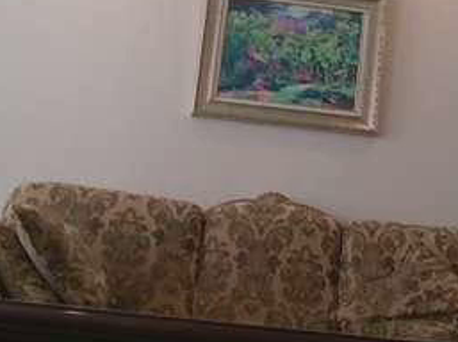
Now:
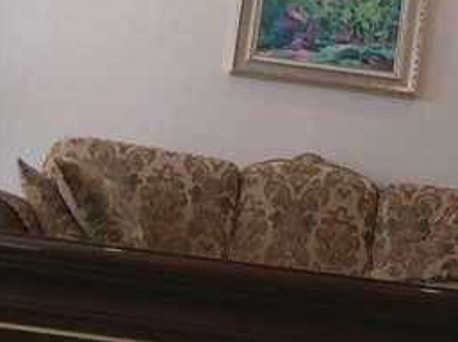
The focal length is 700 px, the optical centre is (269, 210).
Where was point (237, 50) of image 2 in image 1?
[198, 92]
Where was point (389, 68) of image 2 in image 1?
[349, 107]
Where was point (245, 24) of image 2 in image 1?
[205, 65]
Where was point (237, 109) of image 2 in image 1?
[200, 150]
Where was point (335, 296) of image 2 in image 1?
out of view
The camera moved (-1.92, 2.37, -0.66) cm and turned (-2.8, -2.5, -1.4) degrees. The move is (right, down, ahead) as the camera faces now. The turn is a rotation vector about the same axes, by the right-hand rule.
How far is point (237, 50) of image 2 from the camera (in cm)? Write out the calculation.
In image 1: (198, 92)
Lens distortion: small
Without the rotation = (198, 92) rotated by (2.8, 2.5, 1.4) degrees = (232, 56)
Shift in y = 56 - 50 = 6 px, too small to triangulate
Estimated depth ~ 301.5 cm
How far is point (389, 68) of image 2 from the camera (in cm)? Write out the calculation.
In image 1: (349, 107)
Lens distortion: small
Without the rotation = (349, 107) rotated by (2.8, 2.5, 1.4) degrees = (384, 73)
Shift in x = 384 - 389 = -5 px, too small to triangulate
Estimated depth ~ 301.8 cm
